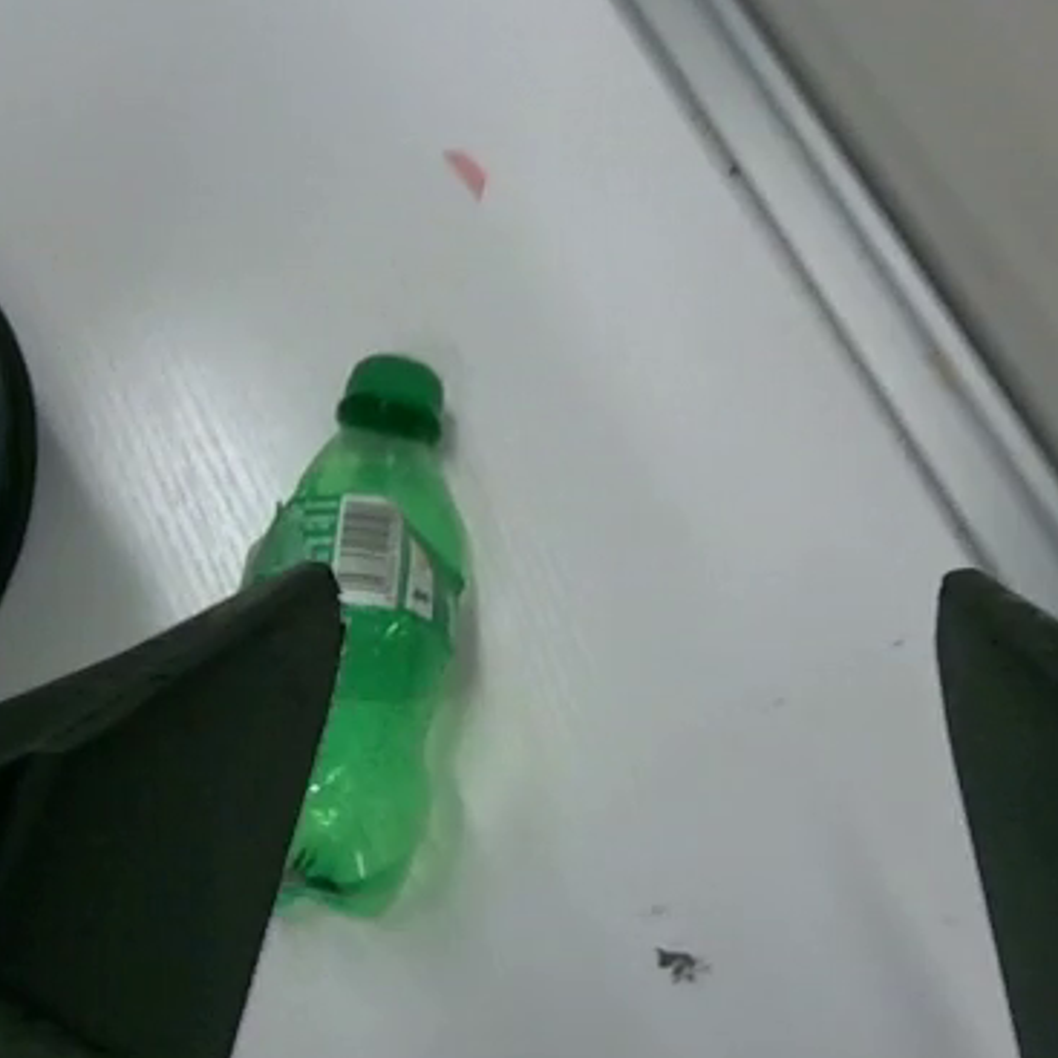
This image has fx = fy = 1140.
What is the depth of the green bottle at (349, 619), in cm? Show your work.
Physical size: about 15.7 cm
Edge pixels: (307, 893), (390, 354)
Apparent size = sqrt((390 - 307)^2 + (893 - 354)^2) = 545 px
Distance from the camera = focal length * physical size / apparent size = 1140 * 15.7 / 545 = 32.8 cm
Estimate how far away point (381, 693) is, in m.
0.29
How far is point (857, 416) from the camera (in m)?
0.39
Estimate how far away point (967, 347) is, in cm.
40.8
